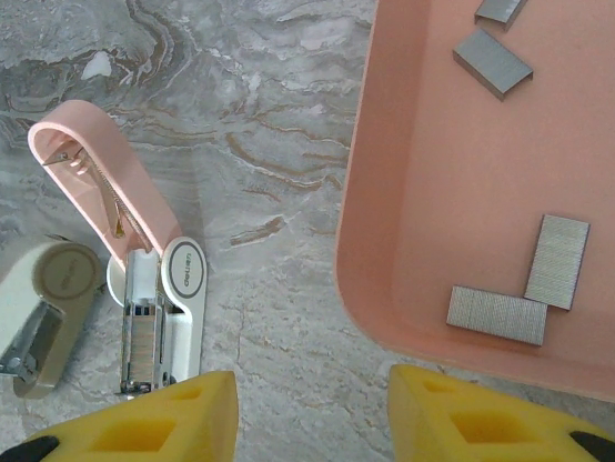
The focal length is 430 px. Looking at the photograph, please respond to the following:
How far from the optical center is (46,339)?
170mm

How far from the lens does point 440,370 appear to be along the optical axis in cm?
13.4

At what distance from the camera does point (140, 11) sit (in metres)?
0.238

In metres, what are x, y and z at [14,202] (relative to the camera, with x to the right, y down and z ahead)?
(-0.156, -0.015, 0.229)

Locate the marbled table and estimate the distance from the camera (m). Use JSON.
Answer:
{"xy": [262, 91], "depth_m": 0.190}

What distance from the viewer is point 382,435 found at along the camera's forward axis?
0.134 meters

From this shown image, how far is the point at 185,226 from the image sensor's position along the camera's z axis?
18.4cm

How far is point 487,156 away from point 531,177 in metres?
0.015

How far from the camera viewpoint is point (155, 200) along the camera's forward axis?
0.151 m

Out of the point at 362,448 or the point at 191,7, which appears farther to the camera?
the point at 191,7

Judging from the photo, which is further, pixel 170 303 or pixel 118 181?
pixel 170 303

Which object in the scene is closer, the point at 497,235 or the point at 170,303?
the point at 497,235

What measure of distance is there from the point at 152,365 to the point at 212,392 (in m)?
0.082

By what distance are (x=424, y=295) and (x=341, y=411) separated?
0.046 meters

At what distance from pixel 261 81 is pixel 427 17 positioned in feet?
0.243

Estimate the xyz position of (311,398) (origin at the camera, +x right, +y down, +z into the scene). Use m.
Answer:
(0.001, 0.056, 0.145)

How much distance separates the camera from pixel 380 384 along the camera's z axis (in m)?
0.139

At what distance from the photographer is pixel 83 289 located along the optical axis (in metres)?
0.180
